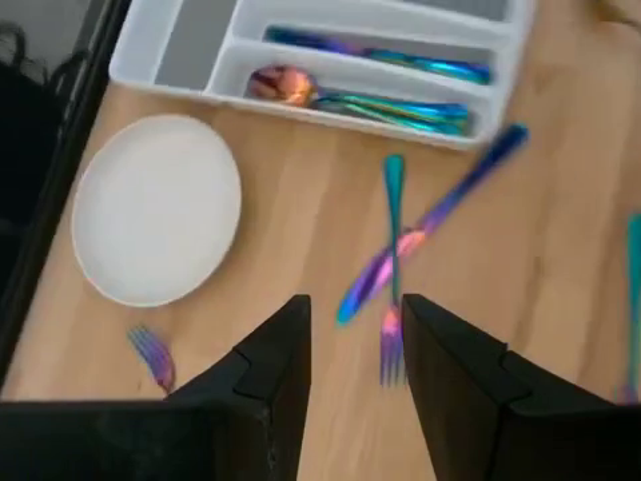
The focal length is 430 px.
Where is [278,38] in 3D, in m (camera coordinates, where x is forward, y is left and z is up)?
(0.454, 0.044, 0.212)

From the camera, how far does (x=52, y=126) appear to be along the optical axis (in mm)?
1615

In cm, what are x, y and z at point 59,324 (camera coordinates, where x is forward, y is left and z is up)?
(46.7, 28.4, -9.1)

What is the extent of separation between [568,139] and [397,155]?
14.2 cm

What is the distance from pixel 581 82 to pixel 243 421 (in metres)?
0.423

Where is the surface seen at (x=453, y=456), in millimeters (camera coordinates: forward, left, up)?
(76, -24, -38)

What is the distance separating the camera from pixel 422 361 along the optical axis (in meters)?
0.089

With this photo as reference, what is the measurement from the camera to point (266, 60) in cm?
42.6

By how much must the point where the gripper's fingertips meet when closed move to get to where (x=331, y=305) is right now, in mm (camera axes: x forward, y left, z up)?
(279, 0, -38)

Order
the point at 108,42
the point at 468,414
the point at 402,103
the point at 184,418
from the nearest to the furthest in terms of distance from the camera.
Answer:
the point at 184,418 < the point at 468,414 < the point at 402,103 < the point at 108,42

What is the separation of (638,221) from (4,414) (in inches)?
15.97

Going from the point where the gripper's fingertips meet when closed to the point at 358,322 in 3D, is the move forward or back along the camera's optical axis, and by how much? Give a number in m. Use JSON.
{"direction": "forward", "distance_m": 0.269}

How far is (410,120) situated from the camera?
0.391 meters

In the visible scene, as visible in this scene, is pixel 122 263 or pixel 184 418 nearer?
pixel 184 418

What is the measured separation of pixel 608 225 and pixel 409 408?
21.6cm

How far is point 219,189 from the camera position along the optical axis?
0.435 m

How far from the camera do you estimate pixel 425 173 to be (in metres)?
0.388

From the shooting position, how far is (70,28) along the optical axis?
175.4cm

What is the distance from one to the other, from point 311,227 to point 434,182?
11.9cm

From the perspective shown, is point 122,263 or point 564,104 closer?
point 564,104

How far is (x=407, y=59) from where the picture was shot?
409 mm

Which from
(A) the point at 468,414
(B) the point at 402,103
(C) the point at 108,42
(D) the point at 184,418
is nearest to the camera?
(D) the point at 184,418

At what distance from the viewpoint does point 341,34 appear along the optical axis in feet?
1.438

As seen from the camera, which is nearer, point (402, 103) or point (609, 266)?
point (609, 266)

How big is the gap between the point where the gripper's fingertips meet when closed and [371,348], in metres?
0.273

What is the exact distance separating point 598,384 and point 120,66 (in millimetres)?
528

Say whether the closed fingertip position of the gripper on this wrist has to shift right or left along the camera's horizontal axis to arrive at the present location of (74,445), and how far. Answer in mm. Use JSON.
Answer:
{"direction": "left", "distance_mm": 30}
